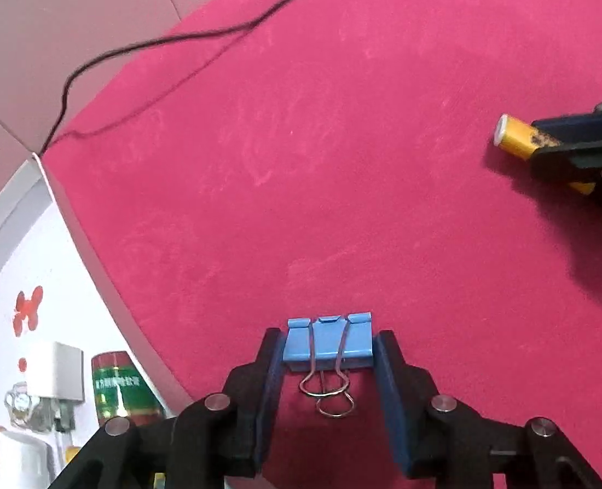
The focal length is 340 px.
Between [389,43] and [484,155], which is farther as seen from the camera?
[389,43]

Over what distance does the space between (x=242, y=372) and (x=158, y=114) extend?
0.647ft

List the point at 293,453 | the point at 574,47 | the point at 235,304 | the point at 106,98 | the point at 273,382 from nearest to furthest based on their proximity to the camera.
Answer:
the point at 273,382, the point at 293,453, the point at 235,304, the point at 574,47, the point at 106,98

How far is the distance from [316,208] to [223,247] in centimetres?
4.8

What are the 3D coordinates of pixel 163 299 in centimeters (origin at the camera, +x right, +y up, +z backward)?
(-6.8, -2.6, -15.4)

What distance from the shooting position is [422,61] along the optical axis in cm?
18.6

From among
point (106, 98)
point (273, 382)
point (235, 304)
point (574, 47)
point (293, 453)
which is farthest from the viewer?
point (106, 98)

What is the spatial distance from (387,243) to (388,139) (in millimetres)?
59

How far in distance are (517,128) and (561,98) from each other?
82mm

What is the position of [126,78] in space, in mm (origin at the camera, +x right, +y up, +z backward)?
(-161, 152, -252)

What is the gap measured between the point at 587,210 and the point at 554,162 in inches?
1.57

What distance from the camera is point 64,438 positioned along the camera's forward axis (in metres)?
0.128

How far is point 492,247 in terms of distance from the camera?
0.131 metres

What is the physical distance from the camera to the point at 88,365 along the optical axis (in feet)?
0.474

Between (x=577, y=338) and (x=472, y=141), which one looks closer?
(x=577, y=338)

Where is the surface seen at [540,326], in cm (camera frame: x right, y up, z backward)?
(10.1, -3.4, -11.3)

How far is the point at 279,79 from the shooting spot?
7.89 inches

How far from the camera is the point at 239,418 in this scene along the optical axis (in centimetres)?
7.3

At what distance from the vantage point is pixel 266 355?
101mm

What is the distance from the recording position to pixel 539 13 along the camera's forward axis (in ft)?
0.646

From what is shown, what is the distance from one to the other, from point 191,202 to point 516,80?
21.4 centimetres

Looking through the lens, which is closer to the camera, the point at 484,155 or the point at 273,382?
the point at 273,382

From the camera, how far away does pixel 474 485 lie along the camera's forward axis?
0.149ft
